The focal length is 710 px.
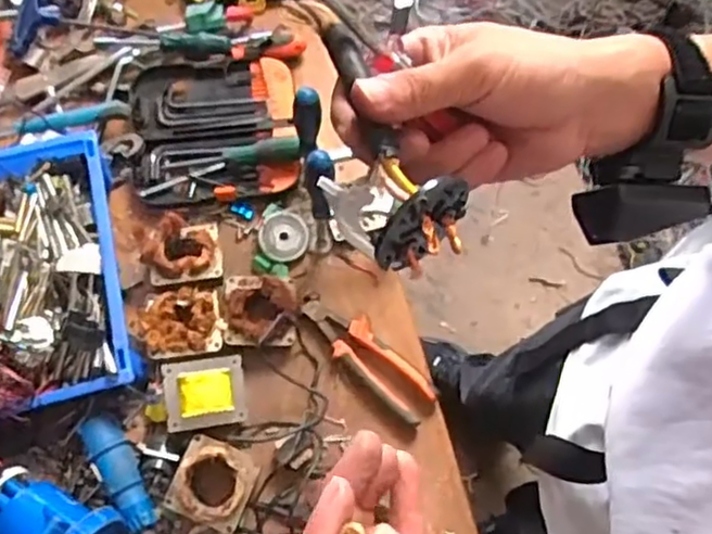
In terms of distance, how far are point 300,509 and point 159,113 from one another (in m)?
0.541

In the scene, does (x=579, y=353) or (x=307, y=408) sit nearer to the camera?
(x=579, y=353)

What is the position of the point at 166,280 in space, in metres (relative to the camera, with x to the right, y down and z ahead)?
(-0.221, 0.016, 0.820)

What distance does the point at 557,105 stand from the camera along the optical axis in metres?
0.317

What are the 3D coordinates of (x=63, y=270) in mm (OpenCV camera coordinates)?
(-326, 4, 782)

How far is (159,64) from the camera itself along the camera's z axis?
3.197ft

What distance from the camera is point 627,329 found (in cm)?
60.1

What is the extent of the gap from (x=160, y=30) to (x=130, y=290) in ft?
1.258

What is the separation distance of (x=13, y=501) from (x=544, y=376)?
55.8 centimetres

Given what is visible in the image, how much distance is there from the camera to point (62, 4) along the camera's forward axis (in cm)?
101.4

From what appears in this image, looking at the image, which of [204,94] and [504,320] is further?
[504,320]

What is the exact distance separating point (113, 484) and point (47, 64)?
0.586 meters

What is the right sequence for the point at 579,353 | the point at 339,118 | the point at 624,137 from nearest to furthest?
the point at 339,118 < the point at 624,137 < the point at 579,353

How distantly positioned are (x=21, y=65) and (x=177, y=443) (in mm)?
578

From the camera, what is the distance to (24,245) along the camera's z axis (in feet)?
2.577

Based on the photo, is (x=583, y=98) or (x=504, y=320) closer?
(x=583, y=98)

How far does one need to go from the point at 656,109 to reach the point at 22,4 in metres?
0.967

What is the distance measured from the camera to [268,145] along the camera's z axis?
0.903 metres

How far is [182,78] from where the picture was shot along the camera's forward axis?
0.966m

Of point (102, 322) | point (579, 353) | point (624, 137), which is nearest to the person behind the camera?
point (624, 137)

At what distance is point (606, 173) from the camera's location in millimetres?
368

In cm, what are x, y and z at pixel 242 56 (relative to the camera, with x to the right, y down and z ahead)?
(-15.6, -28.9, 97.1)

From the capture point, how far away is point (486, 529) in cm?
133.0
